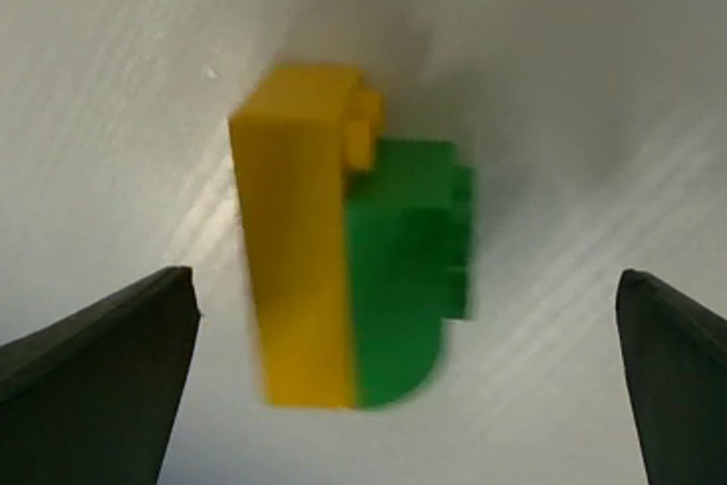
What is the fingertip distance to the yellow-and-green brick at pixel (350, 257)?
16 millimeters

